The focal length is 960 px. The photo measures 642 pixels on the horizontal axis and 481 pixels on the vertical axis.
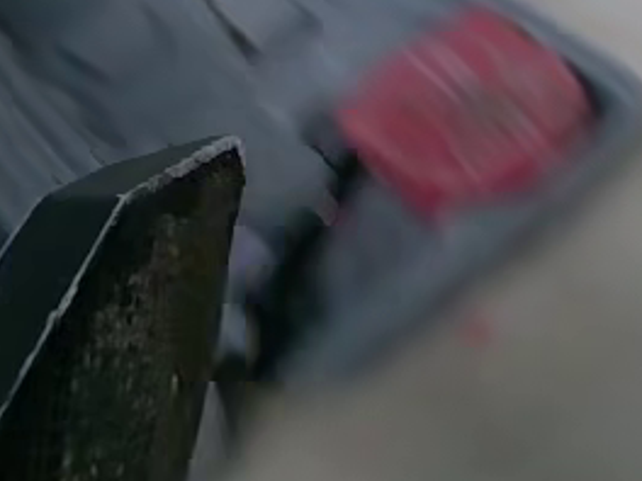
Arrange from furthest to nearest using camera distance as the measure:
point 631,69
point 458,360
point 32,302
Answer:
point 631,69
point 458,360
point 32,302

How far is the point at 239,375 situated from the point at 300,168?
0.190 ft

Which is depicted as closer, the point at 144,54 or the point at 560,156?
the point at 560,156

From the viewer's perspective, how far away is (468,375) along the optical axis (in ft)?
0.672

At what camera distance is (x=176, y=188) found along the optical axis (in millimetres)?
87

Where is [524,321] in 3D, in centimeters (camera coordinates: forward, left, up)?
(21.0, -4.4, -1.8)

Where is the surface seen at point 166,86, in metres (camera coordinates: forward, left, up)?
(0.269, 0.042, 0.043)

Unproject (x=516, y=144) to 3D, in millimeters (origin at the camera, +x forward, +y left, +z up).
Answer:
(225, -46, 23)

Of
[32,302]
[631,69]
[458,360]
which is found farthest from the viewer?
[631,69]

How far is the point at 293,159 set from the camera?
0.244 metres

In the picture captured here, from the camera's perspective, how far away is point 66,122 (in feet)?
0.844

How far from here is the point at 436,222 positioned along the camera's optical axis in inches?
8.81

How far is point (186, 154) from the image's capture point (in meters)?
0.094

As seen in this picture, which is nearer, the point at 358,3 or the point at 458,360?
the point at 458,360

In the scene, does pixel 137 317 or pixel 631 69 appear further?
pixel 631 69

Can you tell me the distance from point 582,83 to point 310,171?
7.3 cm

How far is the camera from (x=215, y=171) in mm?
97

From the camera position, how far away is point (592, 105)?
0.234 metres

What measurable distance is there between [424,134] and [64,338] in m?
0.174

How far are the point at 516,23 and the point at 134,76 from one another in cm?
10.7

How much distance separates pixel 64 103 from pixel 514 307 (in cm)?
13.1

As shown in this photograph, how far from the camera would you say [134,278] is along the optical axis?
0.077 m
